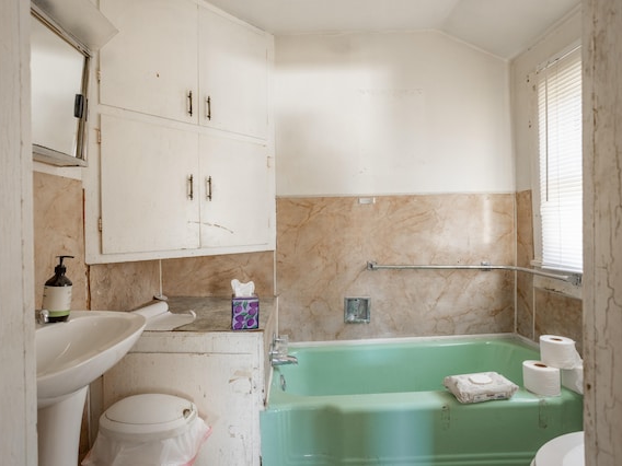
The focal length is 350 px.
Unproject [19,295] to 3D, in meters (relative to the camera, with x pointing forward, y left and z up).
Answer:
(0.45, 0.38, -0.08)

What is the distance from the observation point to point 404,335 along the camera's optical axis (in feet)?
7.47

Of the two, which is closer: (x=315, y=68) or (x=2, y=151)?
(x=2, y=151)

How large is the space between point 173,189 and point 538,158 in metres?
2.06

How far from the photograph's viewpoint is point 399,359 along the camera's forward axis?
2.20 metres

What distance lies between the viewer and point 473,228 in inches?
90.6

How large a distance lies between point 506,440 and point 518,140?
1720 mm

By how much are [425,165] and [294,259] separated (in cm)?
103

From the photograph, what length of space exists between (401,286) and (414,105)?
45.4 inches

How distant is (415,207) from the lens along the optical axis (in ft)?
7.45

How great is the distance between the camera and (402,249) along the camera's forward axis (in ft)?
7.46

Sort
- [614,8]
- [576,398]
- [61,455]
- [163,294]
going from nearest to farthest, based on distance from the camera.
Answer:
[614,8], [61,455], [576,398], [163,294]

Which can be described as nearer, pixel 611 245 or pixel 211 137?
pixel 611 245

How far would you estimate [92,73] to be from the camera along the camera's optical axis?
1425 mm

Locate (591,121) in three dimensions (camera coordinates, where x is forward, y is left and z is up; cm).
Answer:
(44, -34, 14)

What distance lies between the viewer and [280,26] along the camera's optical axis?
212cm

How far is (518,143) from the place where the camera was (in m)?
2.29

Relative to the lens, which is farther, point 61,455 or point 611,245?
point 61,455

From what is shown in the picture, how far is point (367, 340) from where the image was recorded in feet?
7.41

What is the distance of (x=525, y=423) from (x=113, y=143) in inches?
85.2

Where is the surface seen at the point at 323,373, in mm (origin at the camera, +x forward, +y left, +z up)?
(2160, -75, -858)

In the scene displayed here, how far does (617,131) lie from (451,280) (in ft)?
6.59

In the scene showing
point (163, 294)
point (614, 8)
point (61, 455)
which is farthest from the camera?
point (163, 294)
